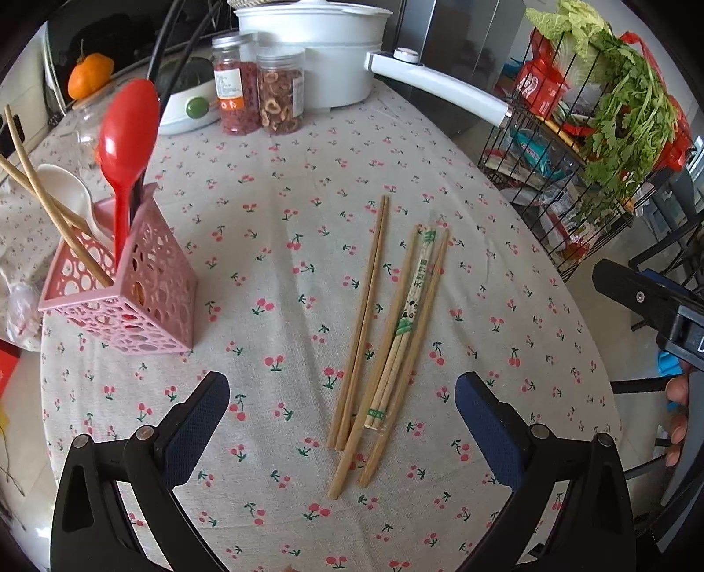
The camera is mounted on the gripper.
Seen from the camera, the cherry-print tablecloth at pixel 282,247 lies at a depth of 228 mm.
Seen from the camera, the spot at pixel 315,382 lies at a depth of 180 mm.
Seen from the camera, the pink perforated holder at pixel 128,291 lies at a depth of 99 mm.
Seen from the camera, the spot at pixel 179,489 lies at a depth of 128 mm.
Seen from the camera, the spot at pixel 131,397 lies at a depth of 152 mm.
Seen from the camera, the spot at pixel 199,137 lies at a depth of 295 mm.
